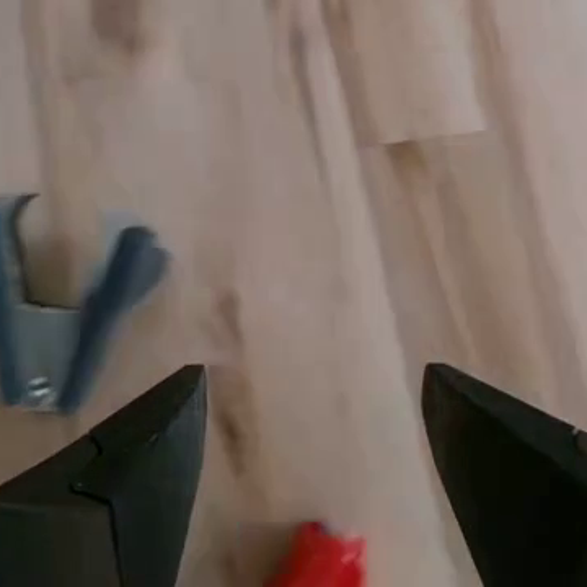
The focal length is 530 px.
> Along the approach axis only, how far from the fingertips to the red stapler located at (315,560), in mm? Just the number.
7
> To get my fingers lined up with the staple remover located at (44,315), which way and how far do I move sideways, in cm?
7.2 to the left
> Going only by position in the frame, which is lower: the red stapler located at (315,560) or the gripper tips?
The red stapler located at (315,560).
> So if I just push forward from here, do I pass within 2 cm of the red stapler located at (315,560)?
No.
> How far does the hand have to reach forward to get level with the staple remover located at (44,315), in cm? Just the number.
3.5
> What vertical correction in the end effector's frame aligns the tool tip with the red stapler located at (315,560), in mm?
56 down
